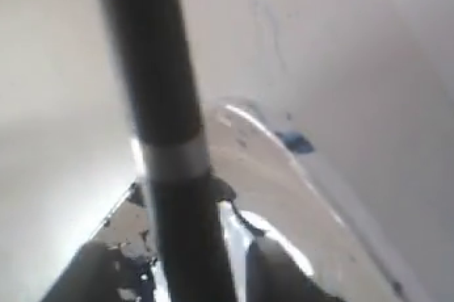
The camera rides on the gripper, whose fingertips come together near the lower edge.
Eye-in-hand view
the brush at <156, 67> sideways distance from gripper (cm; use signs: + is right) = -0.3
the brush at <156, 67> vert. offset from the gripper axis, wrist cam (cm; use signs: + is up) = 5.1
